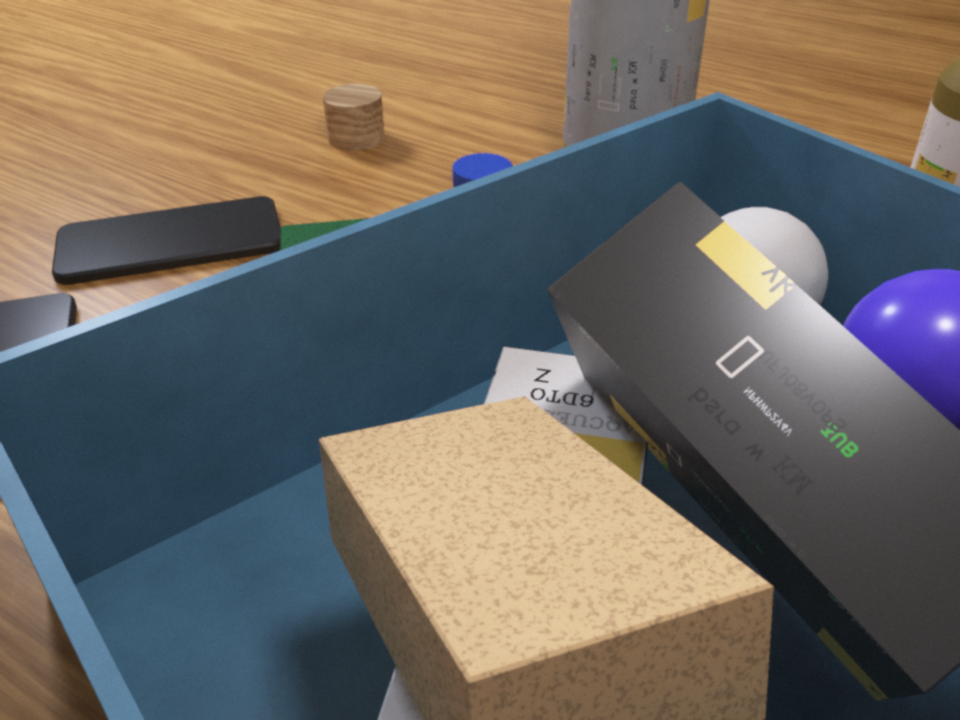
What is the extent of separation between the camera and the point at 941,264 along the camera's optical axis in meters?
0.431

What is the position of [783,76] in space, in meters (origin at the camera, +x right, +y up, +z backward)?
(0.278, 0.260, -0.840)

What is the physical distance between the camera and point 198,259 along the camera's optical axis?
591mm

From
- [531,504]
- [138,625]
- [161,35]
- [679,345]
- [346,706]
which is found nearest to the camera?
[531,504]

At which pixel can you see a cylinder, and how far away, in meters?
[354,116], 0.708 meters

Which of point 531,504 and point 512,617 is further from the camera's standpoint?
point 531,504

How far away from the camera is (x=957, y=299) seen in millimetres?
300

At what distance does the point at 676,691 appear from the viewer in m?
0.206

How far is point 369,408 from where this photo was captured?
0.449 metres

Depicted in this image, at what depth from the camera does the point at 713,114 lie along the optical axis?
19.79 inches

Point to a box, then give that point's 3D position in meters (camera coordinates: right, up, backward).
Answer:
(780, 435), at (0.090, -0.023, -0.273)

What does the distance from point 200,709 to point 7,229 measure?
16.77 inches

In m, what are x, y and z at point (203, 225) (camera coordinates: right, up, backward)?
(-0.187, 0.091, -0.618)

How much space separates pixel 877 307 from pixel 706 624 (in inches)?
6.29

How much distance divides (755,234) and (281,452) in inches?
9.49

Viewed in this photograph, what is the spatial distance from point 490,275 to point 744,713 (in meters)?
0.275

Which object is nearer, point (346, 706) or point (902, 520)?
point (902, 520)

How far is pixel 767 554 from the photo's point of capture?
30.1 cm

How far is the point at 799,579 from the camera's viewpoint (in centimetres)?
28.2
